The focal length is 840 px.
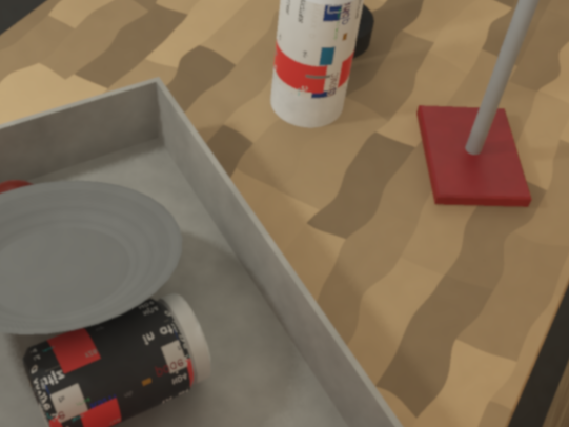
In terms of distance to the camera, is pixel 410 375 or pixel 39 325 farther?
pixel 410 375

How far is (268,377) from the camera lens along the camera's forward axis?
26.18 inches

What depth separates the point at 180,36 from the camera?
0.930 m

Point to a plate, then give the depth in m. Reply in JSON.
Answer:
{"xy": [57, 257], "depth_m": 0.649}

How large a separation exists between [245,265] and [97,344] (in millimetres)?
177

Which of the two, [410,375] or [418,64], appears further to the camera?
[418,64]

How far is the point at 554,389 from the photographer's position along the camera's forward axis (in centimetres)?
142.7

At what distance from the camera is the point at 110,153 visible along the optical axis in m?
0.804

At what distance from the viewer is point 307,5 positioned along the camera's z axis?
2.445 ft

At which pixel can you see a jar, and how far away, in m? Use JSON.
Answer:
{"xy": [117, 367], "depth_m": 0.579}

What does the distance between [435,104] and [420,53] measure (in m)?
0.084

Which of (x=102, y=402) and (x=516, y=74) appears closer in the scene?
(x=102, y=402)

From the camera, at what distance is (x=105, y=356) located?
0.580 m

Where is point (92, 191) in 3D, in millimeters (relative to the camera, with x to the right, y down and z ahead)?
(-160, -18, 698)

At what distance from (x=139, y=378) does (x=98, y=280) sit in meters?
0.086

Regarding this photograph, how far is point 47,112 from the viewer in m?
0.731

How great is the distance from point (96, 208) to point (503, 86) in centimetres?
37.7

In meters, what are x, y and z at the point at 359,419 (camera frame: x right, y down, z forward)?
(0.055, 0.152, 0.619)

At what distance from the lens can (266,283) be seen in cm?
69.4
